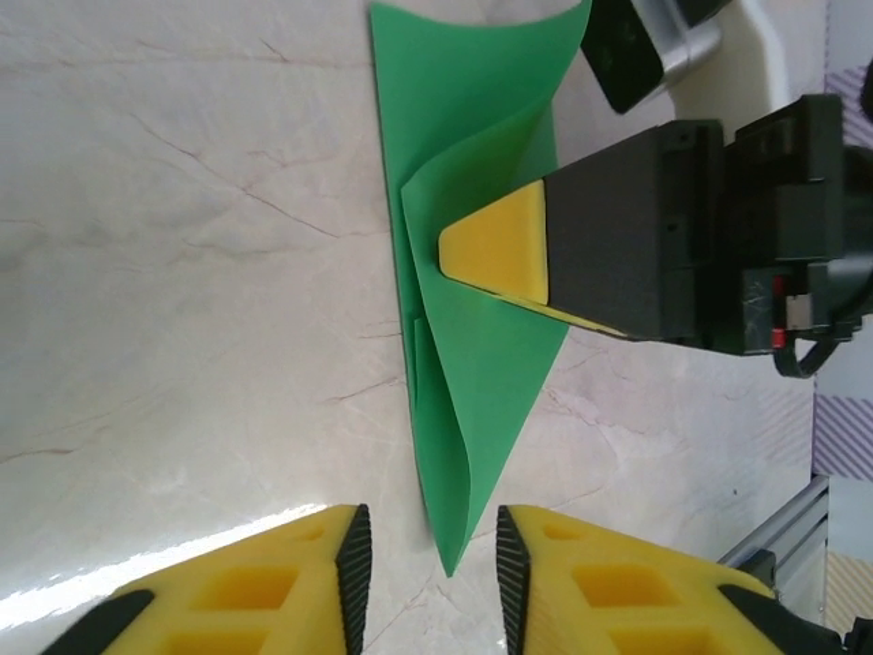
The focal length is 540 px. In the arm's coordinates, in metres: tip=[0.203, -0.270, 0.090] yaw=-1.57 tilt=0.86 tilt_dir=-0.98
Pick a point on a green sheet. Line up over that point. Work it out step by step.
Green sheet: at (465, 92)
Where the gripper would land: (244, 456)
Error right in the picture ~ 0.082 m
Error up in the picture ~ 0.119 m
Picture right, in the arm's axes = (cos(yaw), sin(yaw)) = (cos(-1.57), sin(-1.57)) = (0.001, -1.000)
Picture up, in the arm's axes = (-sin(yaw), cos(yaw)) = (1.000, 0.001)
Move = error right * picture right + error up * picture up = 0.082 * (0.001, -1.000) + 0.119 * (1.000, 0.001) = (0.119, -0.082) m
Target = tip + move = (0.203, -0.270) + (0.119, -0.082) = (0.322, -0.352) m
Distance to move = sqrt(0.119**2 + (-0.082)**2) = 0.145 m
Lined up before the move (within 0.02 m)? 0.145 >= 0.02, so no
